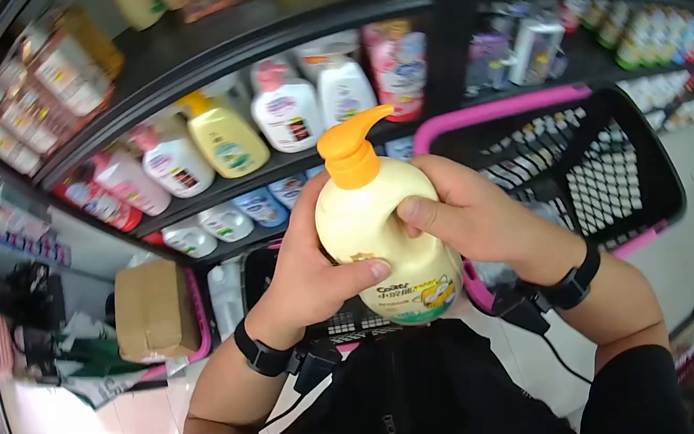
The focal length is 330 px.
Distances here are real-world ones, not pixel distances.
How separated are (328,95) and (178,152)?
0.318 meters

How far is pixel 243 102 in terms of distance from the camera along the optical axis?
2.114ft

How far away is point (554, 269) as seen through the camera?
0.746 feet

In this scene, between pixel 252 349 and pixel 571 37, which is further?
pixel 571 37

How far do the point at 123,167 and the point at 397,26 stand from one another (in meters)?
0.599

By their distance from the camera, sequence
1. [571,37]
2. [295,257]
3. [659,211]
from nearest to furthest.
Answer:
1. [295,257]
2. [659,211]
3. [571,37]

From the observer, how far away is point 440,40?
483 mm

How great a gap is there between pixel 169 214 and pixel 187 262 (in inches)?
12.26

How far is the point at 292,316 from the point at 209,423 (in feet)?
0.597

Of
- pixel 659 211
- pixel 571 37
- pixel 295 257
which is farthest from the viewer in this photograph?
pixel 571 37

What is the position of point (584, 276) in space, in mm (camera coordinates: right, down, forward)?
(206, 55, 226)

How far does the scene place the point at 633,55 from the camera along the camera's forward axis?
1.829ft

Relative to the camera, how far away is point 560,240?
22.5 cm

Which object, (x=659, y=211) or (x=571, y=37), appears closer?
(x=659, y=211)

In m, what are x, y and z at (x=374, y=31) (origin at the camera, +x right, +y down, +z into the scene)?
(0.038, -0.339, 0.525)

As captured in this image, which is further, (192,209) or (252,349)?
(192,209)

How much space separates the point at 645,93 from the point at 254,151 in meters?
1.343

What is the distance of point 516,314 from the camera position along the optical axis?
0.835 feet

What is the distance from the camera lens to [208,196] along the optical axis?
747 millimetres

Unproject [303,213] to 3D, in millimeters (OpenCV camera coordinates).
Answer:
(-36, -3, 267)

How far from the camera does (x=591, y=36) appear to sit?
2.146 ft

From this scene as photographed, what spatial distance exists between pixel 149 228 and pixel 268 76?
1.800ft

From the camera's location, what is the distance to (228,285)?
1029 millimetres
